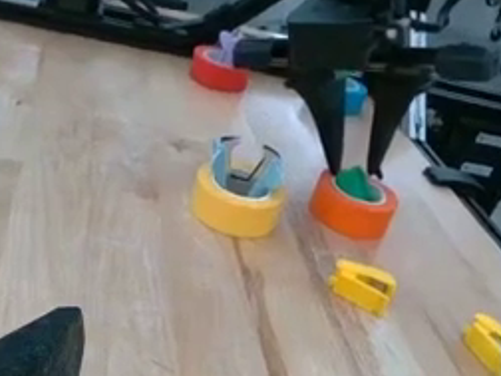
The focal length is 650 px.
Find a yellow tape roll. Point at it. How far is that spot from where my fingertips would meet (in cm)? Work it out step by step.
Where the fingertips would meet: at (289, 328), depth ≈ 11.0 cm
Yellow tape roll: at (245, 217), depth ≈ 42.2 cm
Ahead = object depth − fingertip depth = 42.2 − 11.0 = 31.2 cm
Right of the fingertips ≈ 0.0 cm
Down from the fingertips ≈ -1.8 cm
Distance = √(ahead² + right² + down²) = √(31.2² + 0.0² + (-1.8)²) = 31.3 cm
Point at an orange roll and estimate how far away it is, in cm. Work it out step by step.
Position in the image: (354, 217)
Edges: (314, 188), (391, 222)
Size in pixels = √((391 − 314)² + (222 − 188)²) = 84 px
Physical size ≈ 6.1 cm
Depth = focal length × physical size / size in pixels = 650 × 6.1 / 84 = 47.2 cm
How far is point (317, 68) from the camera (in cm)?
40.1
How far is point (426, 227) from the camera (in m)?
0.512
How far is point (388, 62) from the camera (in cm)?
42.7
